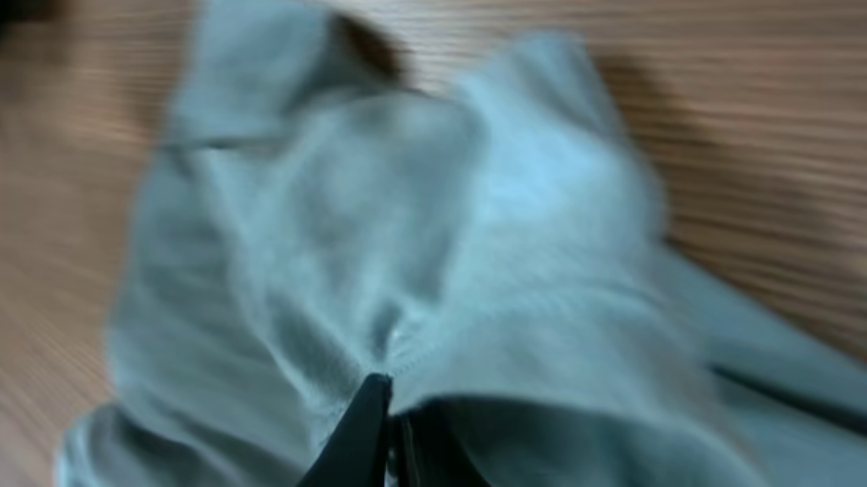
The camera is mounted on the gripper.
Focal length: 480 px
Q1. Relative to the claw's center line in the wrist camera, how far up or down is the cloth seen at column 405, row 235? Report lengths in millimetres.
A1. Up by 15mm

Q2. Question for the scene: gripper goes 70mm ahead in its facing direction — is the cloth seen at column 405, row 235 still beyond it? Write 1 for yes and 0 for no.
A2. 0

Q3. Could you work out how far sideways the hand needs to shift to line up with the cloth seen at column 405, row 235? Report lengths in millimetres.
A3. Right by 3mm

